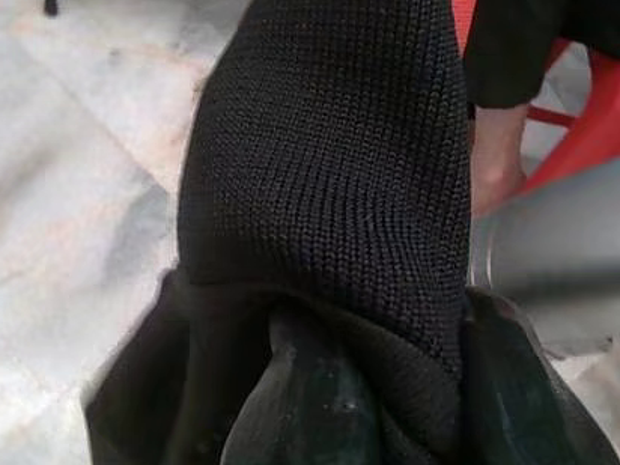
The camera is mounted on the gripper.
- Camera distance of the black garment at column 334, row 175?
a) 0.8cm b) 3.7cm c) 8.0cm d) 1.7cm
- c
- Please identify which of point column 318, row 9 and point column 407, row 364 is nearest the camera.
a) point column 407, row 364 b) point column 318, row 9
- a
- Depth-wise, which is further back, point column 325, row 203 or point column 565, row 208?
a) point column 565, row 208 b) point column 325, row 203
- a
